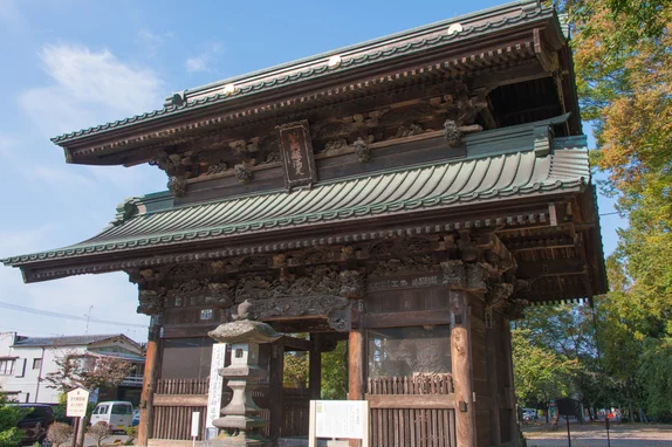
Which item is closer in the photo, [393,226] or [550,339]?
[393,226]

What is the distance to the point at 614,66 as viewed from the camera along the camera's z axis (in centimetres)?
1837

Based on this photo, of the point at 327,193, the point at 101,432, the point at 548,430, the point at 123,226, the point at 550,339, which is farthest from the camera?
the point at 550,339

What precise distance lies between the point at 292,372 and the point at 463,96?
65.8 ft

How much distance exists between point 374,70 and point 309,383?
853cm

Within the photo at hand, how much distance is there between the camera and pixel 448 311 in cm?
945

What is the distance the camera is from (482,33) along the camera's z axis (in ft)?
30.1

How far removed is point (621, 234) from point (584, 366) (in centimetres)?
1312

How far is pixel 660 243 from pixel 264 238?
885 inches

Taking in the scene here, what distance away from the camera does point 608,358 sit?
39.8 metres

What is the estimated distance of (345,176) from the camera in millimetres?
11703

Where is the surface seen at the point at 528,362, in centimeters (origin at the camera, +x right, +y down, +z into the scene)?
(1052, 758, 2948)

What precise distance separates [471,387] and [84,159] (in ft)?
35.5

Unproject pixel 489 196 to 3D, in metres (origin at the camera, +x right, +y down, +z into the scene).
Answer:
(2.27, -0.41, 7.96)

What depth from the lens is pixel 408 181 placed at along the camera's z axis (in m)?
10.5

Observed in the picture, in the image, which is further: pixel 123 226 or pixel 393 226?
pixel 123 226

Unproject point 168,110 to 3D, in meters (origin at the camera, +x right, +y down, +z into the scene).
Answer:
(-3.72, -2.50, 11.97)

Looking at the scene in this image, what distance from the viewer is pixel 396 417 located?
9399 mm

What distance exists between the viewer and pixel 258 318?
1117 cm

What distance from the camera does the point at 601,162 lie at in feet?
59.3

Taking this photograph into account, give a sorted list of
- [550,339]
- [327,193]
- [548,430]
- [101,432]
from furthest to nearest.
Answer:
[550,339], [548,430], [101,432], [327,193]

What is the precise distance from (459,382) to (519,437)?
220 inches
